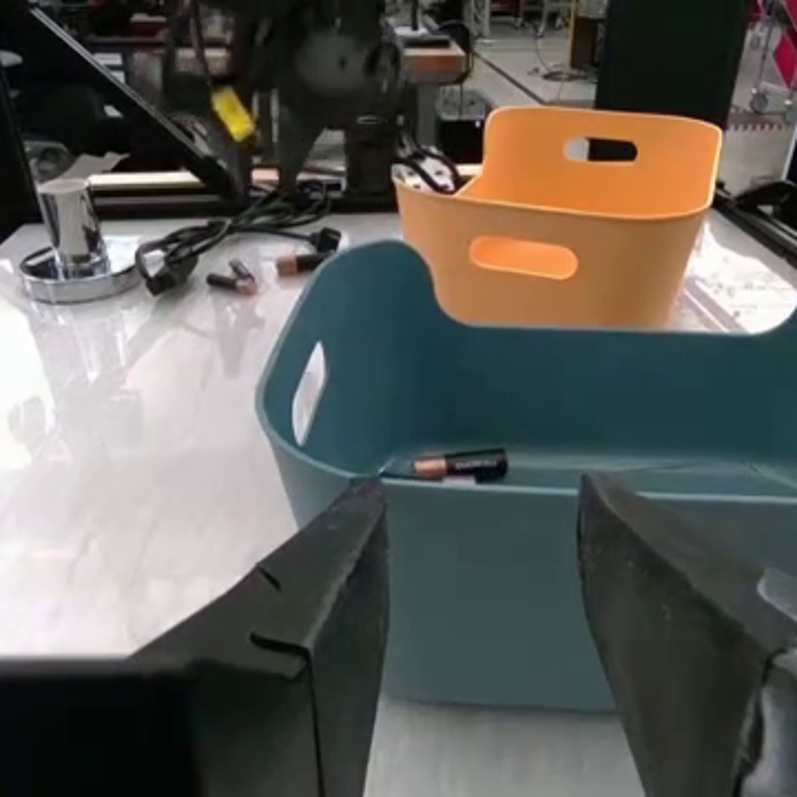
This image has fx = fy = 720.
### Question for the scene: gripper goes 3 centimeters ahead in its facing direction — is the blue bin at pixel 787,550 still beyond it?
Yes

### Where's the blue bin at pixel 787,550 relative to the claw, left or right?
Right

### Along the hand's up/down axis, how far is the blue bin at pixel 787,550 from the gripper's pointing line?
Down by 4.6 centimeters

### How far forward of the tool tip is the dark battery at pixel 448,466, along the tool axis?
Approx. 23.4 centimeters

